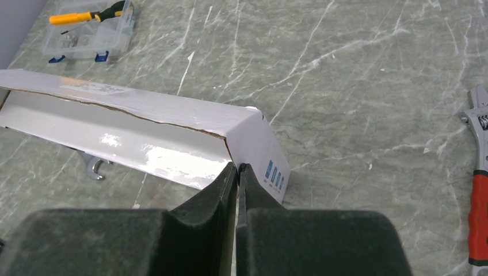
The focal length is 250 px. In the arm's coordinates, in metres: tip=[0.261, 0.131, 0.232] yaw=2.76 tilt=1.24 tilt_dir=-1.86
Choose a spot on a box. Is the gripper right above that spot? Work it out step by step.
Box: at (173, 136)
Going straight down, the gripper lands at: (286, 204)
Gap right in the picture ≈ -0.055 m
Gap up in the picture ≈ 0.031 m
Picture right, in the arm's axes = (cos(yaw), sin(yaw)) = (cos(2.76), sin(2.76)) = (-0.928, 0.372)
Picture up, in the arm's axes = (-sin(yaw), cos(yaw)) = (-0.372, -0.928)
Move = gap right × picture right + gap up × picture up = -0.055 × (-0.928, 0.372) + 0.031 × (-0.372, -0.928) = (0.040, -0.049) m
Goal = tip + move = (0.261, 0.131) + (0.040, -0.049) = (0.301, 0.082) m
Distance to move = √(0.040² + (-0.049)²) = 0.063 m
Lined up (within 0.02 m)? 0.063 ≥ 0.02, so no
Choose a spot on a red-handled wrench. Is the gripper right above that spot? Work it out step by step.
Red-handled wrench: at (473, 116)
Going straight down, the gripper lands at: (286, 204)
Gap right in the picture ≈ 0.246 m
Gap up in the picture ≈ 0.101 m
Picture right, in the arm's axes = (cos(yaw), sin(yaw)) = (cos(2.76), sin(2.76)) = (-0.928, 0.372)
Picture up, in the arm's axes = (-sin(yaw), cos(yaw)) = (-0.372, -0.928)
Move = gap right × picture right + gap up × picture up = 0.246 × (-0.928, 0.372) + 0.101 × (-0.372, -0.928) = (-0.266, -0.002) m
Goal = tip + move = (0.261, 0.131) + (-0.266, -0.002) = (-0.005, 0.129) m
Distance to move = √((-0.266)² + (-0.002)²) = 0.266 m
Lined up (within 0.02 m)? 0.266 ≥ 0.02, so no
